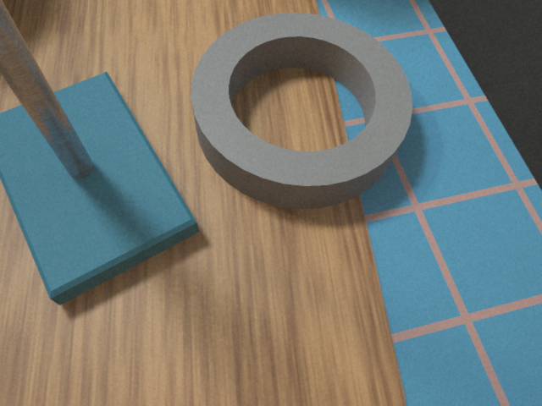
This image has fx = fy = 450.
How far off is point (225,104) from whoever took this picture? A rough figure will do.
Its depth is about 9 inches.
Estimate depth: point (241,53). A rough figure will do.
I'd say 10 inches.
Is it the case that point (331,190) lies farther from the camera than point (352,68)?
no
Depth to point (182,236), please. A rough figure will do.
Maybe 8 inches.
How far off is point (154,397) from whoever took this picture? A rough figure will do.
I'd estimate 7 inches.
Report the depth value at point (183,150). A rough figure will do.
It's roughly 9 inches from the lens.
